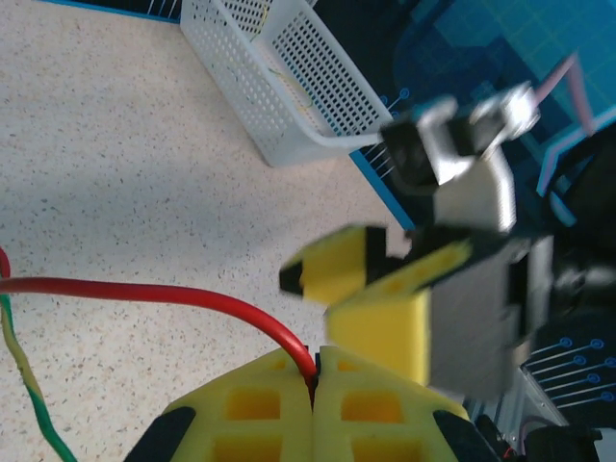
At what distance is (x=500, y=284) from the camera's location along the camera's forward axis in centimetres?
13.6

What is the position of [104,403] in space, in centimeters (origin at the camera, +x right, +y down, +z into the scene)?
(-14.5, 12.3, 26.4)

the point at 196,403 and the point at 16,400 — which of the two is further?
the point at 16,400

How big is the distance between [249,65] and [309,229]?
0.22m

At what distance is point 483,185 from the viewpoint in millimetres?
186

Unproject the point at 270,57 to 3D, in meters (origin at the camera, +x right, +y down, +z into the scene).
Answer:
(-0.068, -0.320, 0.689)

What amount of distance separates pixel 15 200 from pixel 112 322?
0.13 meters

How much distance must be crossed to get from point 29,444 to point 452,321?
0.867ft

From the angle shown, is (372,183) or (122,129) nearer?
(122,129)

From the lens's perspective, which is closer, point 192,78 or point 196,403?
point 196,403

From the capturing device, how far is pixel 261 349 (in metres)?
0.36

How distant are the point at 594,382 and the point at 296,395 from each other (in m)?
0.78

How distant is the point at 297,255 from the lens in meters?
0.23

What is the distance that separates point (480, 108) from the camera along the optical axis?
0.570 ft

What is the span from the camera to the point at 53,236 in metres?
0.30

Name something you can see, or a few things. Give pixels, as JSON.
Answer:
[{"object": "green-and-yellow cable", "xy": [28, 381]}, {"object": "red cable", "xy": [144, 292]}]

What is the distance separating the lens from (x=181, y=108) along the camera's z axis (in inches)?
18.77

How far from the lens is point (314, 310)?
43.7cm
